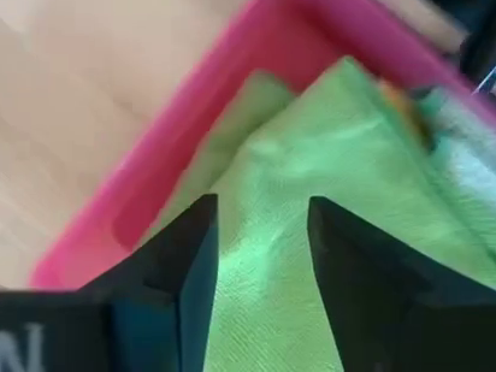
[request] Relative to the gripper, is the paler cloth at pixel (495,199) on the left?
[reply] no
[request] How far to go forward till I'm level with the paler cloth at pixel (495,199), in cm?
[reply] approximately 3.5 centimeters
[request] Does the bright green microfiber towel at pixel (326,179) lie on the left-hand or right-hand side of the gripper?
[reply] right
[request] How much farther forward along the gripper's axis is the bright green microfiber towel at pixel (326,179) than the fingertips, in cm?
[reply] approximately 5.2 centimeters
